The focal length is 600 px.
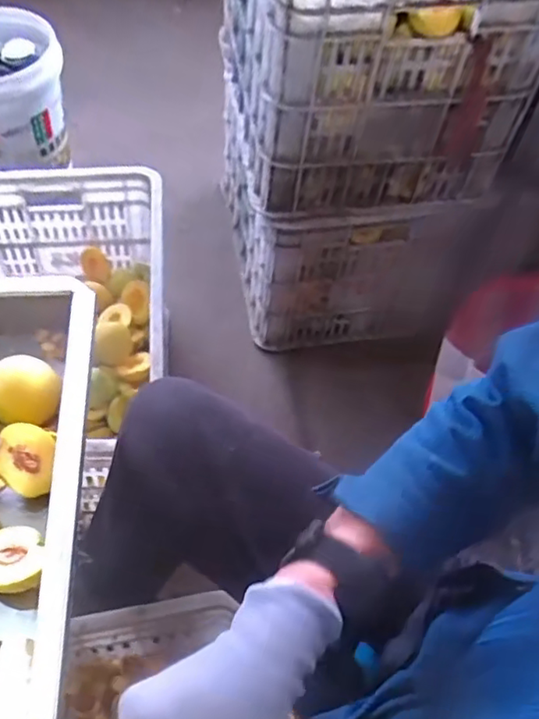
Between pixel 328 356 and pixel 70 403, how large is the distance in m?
0.703

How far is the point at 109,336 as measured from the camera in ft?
3.127

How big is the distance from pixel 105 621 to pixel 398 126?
718mm

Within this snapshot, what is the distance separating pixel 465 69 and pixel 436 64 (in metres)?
0.037

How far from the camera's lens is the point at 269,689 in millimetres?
261

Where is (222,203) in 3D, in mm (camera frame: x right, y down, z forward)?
(-125, -307, 1463)

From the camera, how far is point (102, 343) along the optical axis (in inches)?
37.63

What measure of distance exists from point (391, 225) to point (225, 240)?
478 mm

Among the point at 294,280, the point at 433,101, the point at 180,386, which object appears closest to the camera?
the point at 180,386

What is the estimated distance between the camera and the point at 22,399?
0.533 meters

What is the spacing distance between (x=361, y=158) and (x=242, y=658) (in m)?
0.776

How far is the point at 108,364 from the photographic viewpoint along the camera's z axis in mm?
974

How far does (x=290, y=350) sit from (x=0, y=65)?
78.8 cm

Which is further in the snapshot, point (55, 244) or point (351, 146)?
point (55, 244)

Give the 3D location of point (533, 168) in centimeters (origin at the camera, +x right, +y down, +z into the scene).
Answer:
(34.9, -23.2, 100.8)

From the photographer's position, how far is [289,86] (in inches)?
33.40

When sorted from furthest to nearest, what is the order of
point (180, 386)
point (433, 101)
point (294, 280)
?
point (294, 280)
point (433, 101)
point (180, 386)

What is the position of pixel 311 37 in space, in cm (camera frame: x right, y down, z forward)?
(3.1, -33.0, 80.7)

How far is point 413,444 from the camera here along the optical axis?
1.184 ft

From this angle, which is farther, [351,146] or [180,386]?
[351,146]

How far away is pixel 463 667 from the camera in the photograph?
31.4 centimetres

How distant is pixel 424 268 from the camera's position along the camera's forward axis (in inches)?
43.29
